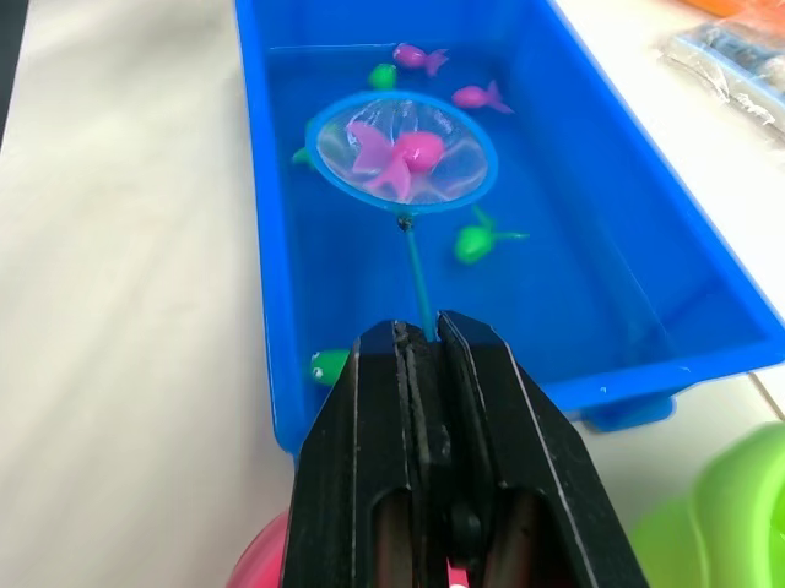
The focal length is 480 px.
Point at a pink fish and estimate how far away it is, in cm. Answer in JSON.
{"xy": [410, 55], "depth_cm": 32.4}
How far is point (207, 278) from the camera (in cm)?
25.3
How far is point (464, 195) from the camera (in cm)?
18.1
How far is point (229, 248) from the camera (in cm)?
26.4
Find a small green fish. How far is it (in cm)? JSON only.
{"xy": [383, 79], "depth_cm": 31.5}
